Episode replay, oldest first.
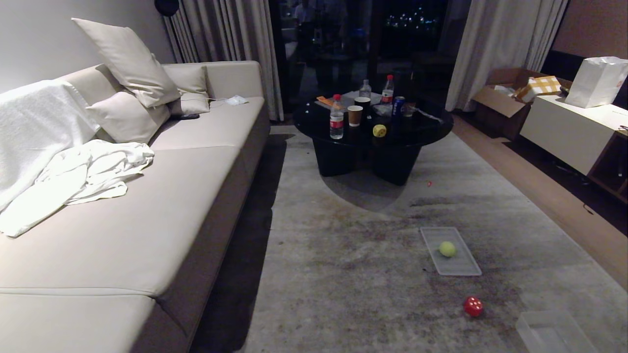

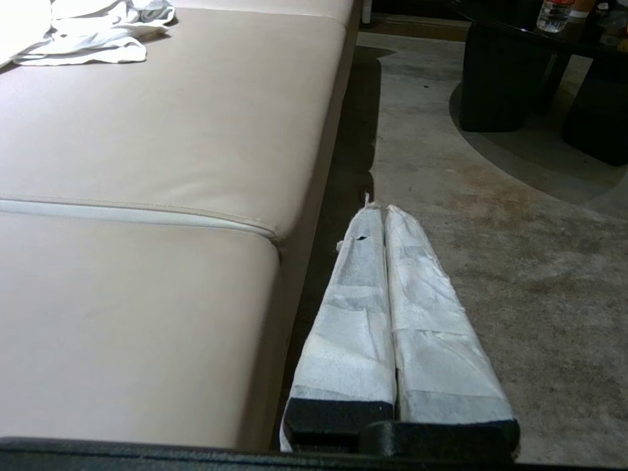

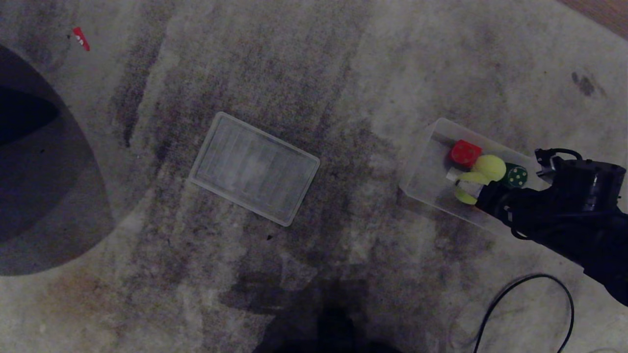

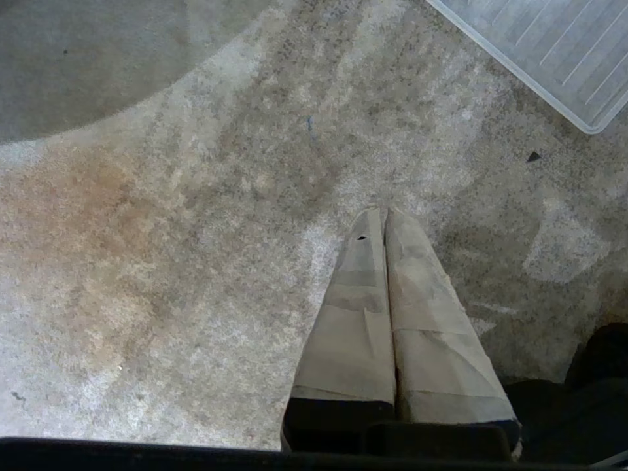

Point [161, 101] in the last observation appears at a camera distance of 47.8 cm.
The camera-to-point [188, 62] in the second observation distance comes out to 74.9 cm.
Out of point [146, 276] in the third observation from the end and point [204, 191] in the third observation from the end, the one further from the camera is point [204, 191] in the third observation from the end.
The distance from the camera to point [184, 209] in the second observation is 47.6 cm.
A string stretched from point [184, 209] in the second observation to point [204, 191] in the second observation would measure 3.7 cm.
